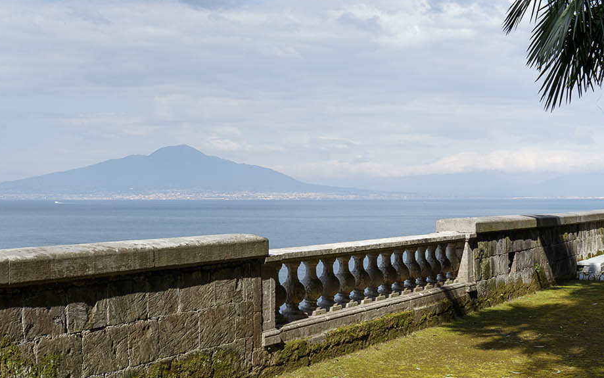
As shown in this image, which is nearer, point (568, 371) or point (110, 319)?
point (110, 319)

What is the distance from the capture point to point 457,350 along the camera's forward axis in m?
6.79

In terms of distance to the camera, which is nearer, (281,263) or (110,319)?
(110,319)

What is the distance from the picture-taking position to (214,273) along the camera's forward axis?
520cm

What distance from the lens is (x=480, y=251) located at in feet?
29.1

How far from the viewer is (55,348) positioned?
13.8 ft

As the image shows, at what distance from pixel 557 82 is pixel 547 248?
12.5 feet

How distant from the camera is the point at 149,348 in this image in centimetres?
474

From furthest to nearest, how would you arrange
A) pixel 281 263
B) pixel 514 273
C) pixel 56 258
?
pixel 514 273 → pixel 281 263 → pixel 56 258

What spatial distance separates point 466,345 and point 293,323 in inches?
79.1

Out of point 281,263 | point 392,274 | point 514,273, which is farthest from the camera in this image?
point 514,273

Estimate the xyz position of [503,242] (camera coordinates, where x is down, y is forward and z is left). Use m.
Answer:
(0.70, 9.48, -2.64)

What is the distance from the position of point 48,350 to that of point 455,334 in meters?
4.50

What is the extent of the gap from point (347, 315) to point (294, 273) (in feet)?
2.41

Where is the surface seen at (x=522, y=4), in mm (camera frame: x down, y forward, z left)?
(-1933, 7521, -2309)

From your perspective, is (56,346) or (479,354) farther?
(479,354)

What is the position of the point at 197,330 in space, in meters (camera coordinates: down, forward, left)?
(0.97, 5.07, 0.71)

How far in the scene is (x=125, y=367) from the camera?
15.1 ft

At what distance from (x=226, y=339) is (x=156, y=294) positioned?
751 mm

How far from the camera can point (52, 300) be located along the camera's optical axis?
4226 mm

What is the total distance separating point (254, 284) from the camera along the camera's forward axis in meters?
5.53

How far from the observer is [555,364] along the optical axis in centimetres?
621

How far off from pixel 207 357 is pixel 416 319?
302 cm
